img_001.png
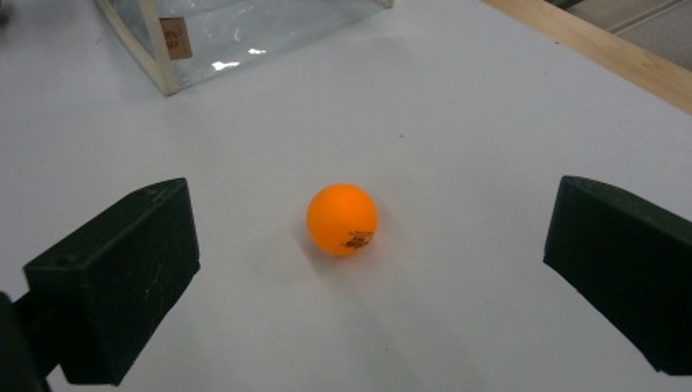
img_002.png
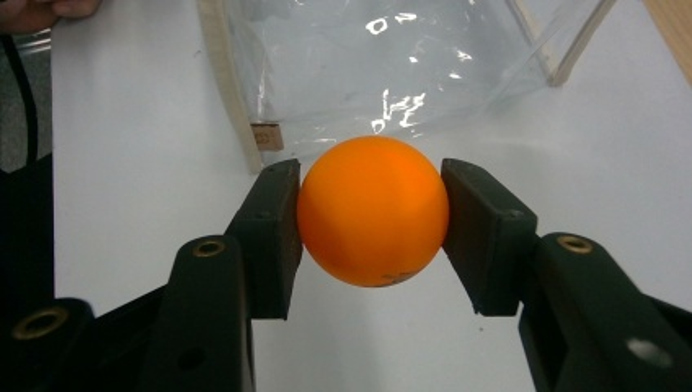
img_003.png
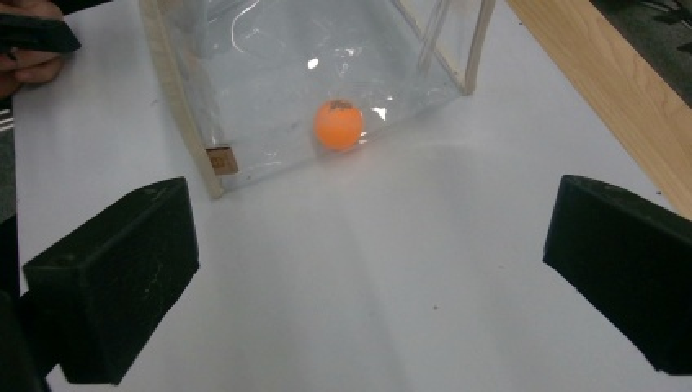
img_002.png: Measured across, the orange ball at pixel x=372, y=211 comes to four centimetres.
